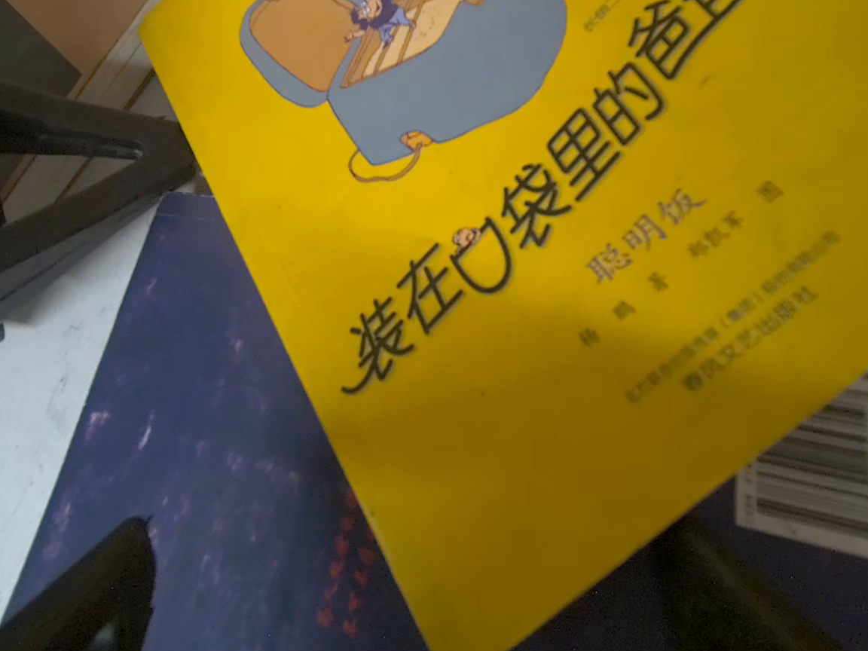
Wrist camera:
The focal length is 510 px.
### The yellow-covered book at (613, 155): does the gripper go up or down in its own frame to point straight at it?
Up.

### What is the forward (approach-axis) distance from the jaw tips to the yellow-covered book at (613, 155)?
48 mm.

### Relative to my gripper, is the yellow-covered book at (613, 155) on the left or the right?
Right.

